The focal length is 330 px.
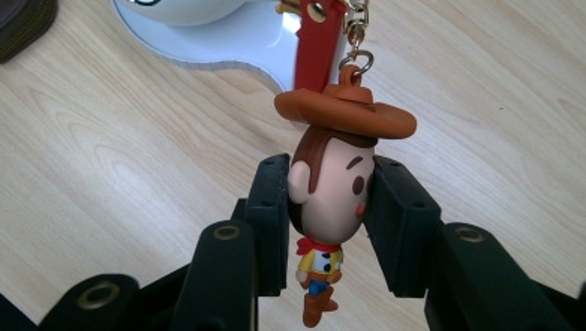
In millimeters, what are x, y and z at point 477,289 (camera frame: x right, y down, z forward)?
(31, 21, 54)

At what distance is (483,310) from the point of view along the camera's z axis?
0.050 metres

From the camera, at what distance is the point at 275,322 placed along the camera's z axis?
26.2 cm

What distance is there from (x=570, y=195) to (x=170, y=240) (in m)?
0.339

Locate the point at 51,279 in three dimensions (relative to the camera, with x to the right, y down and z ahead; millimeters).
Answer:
(-198, 94, 269)

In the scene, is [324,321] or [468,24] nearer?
[324,321]

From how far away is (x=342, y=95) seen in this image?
0.088 m

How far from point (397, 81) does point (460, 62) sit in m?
0.059

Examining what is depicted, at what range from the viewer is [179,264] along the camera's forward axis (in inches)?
10.56

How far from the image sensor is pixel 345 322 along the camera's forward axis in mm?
261

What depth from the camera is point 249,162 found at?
275 mm

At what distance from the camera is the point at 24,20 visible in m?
0.270

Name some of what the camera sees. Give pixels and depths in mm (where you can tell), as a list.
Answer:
- red strap (319,36)
- small cowboy figure keychain (330,189): 87 mm

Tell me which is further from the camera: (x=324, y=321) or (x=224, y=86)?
(x=224, y=86)

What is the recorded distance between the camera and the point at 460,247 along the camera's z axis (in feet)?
0.214

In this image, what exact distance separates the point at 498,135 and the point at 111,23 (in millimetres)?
349

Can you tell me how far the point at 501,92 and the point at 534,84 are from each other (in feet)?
0.100
